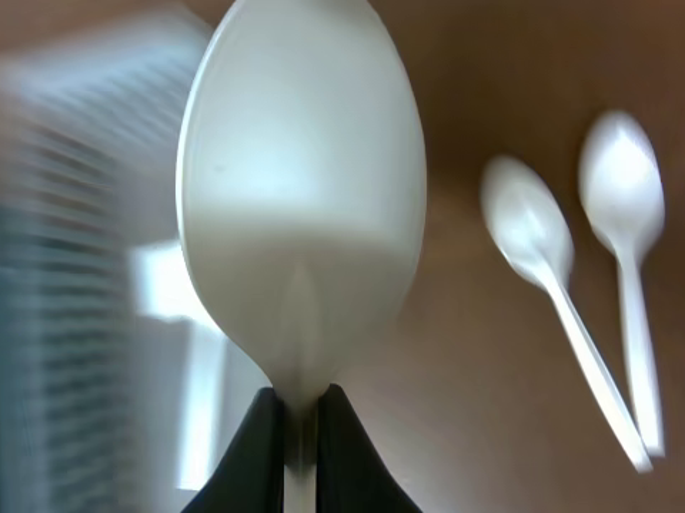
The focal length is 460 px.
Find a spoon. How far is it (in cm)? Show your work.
Pixel: (525, 221)
Opposite edges: (492, 161), (629, 411)
Size in pixels = sqrt((629 - 492)^2 + (411 - 161)^2) = 285 px
Real size: about 15.5 cm
Depth = focal length * real size / size in pixels = 460 * 15.5 / 285 = 25.0 cm
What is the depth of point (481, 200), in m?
0.274
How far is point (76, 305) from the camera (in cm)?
32.4
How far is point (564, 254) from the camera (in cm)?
26.0
